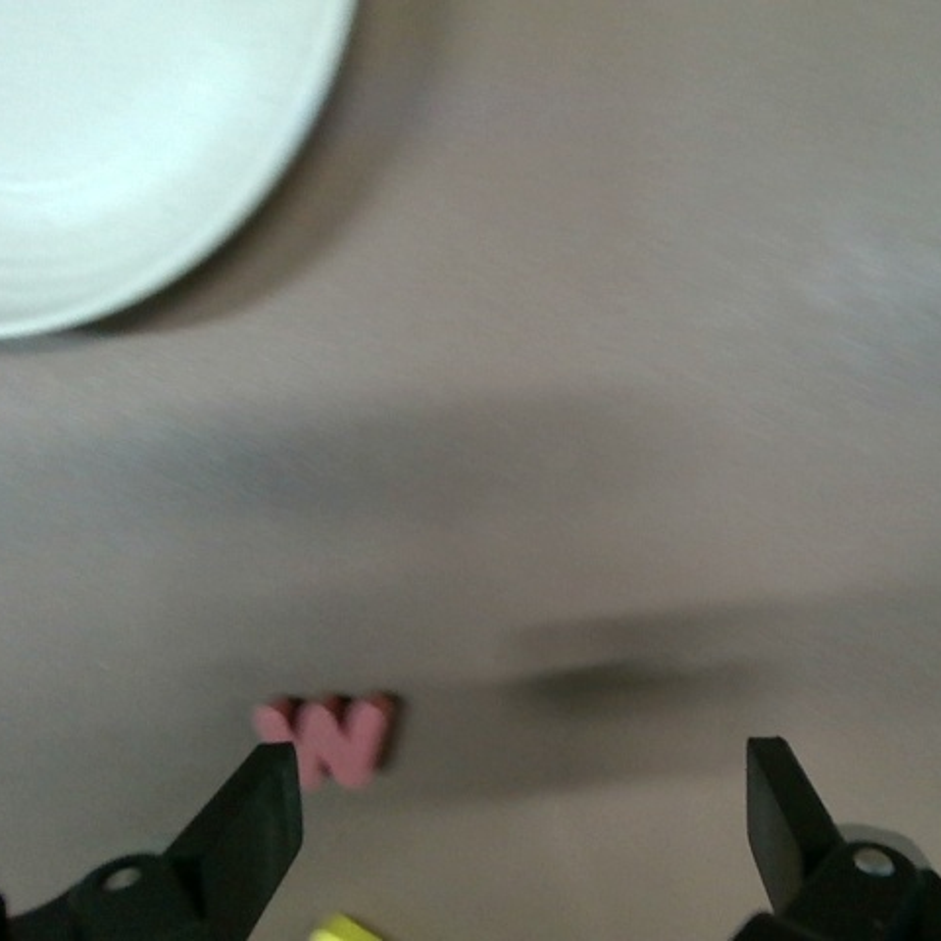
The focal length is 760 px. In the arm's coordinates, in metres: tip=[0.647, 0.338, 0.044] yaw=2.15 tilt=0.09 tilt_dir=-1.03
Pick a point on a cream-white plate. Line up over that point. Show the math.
Cream-white plate: pixel (120, 132)
Where the gripper would land: (548, 668)
Offset right in the image ≈ -0.108 m
Offset up in the image ≈ 0.146 m
Image right, in the arm's axes = (cos(yaw), sin(yaw)) = (cos(2.15), sin(2.15)) = (-0.547, 0.837)
Image up, in the arm's axes = (-sin(yaw), cos(yaw)) = (-0.837, -0.547)
Move = offset right × image right + offset up × image up = -0.108 × (-0.547, 0.837) + 0.146 × (-0.837, -0.547) = (-0.063, -0.170) m
Goal = tip + move = (0.647, 0.338) + (-0.063, -0.170) = (0.584, 0.168) m
Length of the move = √((-0.063)² + (-0.170)²) = 0.181 m
Lined up before the move (within 0.02 m)? 0.181 ≥ 0.02, so no
